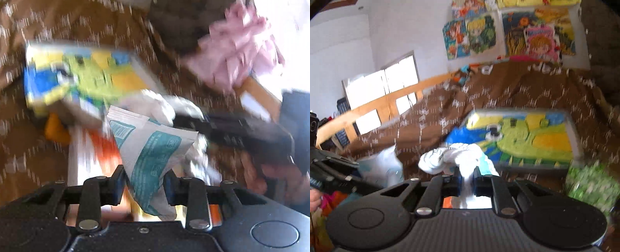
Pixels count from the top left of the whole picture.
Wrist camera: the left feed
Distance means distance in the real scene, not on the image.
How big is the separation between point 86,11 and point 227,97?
0.551 metres

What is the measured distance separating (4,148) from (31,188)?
76 mm

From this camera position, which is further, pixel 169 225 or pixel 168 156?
pixel 168 156

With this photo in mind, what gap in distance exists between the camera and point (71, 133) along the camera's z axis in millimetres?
289

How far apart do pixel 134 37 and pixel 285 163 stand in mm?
634

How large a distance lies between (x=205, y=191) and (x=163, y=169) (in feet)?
0.142

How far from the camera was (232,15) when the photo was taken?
638 millimetres

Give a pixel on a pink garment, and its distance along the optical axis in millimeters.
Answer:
(237,52), 615 millimeters

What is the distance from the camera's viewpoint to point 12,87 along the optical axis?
292 millimetres

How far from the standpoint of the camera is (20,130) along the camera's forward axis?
245 mm

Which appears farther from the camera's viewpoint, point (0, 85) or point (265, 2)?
point (265, 2)

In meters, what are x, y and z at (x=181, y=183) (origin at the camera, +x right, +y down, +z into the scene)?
(0.016, 0.033, 0.104)

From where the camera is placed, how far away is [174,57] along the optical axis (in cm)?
66.8

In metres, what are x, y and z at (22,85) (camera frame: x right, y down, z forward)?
(-0.271, -0.083, 0.311)

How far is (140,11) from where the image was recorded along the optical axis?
3.338 ft

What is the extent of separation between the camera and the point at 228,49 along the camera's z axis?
2.019 ft

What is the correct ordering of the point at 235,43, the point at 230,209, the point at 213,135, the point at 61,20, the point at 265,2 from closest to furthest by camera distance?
the point at 230,209
the point at 213,135
the point at 61,20
the point at 235,43
the point at 265,2

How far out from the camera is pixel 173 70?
66.7cm
